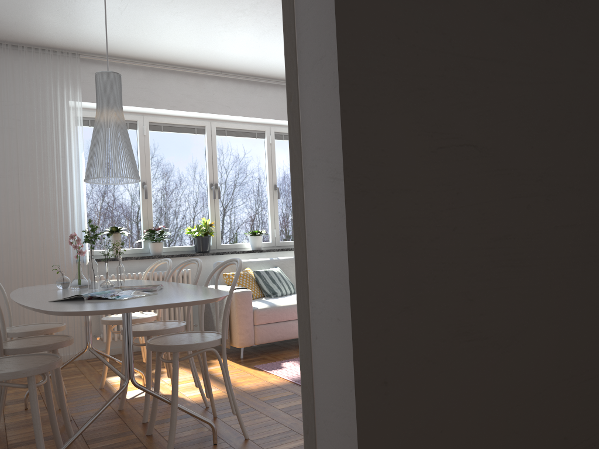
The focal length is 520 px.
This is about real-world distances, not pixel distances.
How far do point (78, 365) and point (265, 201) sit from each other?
274cm

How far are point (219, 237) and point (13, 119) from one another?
91.4 inches

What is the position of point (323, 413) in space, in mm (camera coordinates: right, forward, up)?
(34, 750, -260)

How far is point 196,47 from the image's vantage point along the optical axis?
497 centimetres

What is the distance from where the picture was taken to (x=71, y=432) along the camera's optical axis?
276 centimetres

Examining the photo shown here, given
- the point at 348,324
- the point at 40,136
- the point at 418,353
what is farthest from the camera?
the point at 40,136

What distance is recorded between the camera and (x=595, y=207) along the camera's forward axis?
3.27 ft

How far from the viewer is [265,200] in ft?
20.5

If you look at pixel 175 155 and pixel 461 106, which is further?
pixel 175 155

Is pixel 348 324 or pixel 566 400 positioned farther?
pixel 566 400

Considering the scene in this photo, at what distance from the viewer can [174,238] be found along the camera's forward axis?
5.64 m

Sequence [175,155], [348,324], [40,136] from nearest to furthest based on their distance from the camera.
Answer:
[348,324] < [40,136] < [175,155]

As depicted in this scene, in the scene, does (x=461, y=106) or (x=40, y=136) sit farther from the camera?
(x=40, y=136)

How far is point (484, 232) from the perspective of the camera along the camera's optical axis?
828 mm

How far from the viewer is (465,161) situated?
0.81 meters

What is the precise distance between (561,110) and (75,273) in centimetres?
466

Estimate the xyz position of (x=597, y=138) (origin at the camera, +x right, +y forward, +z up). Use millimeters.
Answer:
(581, 1010, 186)

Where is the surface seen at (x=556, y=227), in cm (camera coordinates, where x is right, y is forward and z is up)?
(46, 93, 1)

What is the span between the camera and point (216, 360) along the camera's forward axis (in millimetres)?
4530

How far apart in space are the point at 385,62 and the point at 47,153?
4715 millimetres

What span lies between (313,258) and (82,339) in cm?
463

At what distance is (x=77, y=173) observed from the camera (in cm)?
484

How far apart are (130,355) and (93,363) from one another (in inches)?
97.9
